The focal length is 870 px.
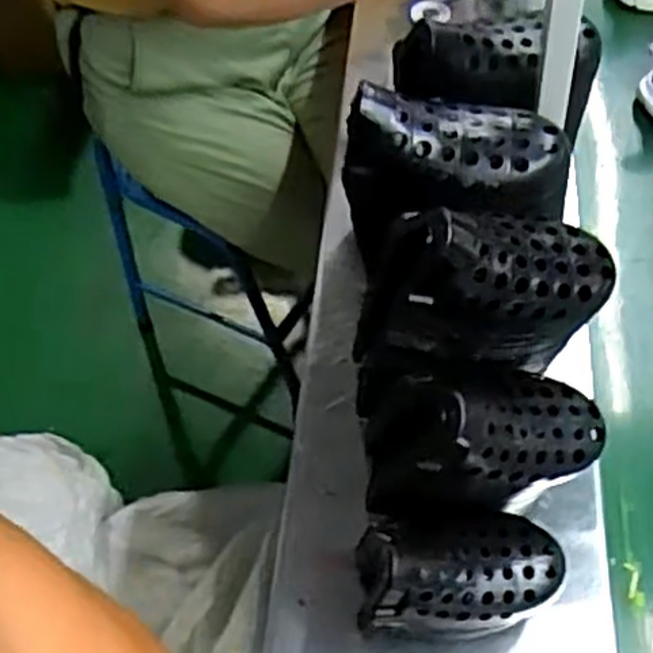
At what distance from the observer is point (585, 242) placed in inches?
20.74

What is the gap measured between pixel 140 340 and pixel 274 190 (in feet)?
2.206

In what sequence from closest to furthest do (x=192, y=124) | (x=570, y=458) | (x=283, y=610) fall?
(x=570, y=458) → (x=283, y=610) → (x=192, y=124)

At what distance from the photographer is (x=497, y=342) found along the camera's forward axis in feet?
1.745

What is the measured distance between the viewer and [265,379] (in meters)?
1.599

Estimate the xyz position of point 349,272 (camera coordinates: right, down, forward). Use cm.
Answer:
(2.4, -5.0, 80.0)

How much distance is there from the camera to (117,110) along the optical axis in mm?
1102

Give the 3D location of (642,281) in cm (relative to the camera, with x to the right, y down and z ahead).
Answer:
(29.6, -4.2, 77.7)

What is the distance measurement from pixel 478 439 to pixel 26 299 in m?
1.431

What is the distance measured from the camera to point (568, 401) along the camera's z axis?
52.8 cm

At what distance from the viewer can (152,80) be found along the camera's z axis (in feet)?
3.464

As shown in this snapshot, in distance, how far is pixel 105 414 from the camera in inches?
65.95

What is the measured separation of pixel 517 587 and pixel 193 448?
42.66 inches

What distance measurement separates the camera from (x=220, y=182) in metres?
1.103

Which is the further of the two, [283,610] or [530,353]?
[283,610]

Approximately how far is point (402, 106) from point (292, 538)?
12.76 inches

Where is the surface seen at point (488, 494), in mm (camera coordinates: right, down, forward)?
(100, 102, 527)

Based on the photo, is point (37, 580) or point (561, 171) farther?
point (561, 171)

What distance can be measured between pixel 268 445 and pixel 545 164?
3.446 feet

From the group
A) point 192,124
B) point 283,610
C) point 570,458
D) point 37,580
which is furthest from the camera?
point 192,124

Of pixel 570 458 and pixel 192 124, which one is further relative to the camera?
pixel 192 124

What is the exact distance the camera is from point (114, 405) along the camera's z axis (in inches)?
65.91

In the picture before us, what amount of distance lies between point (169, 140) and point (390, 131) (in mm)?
603
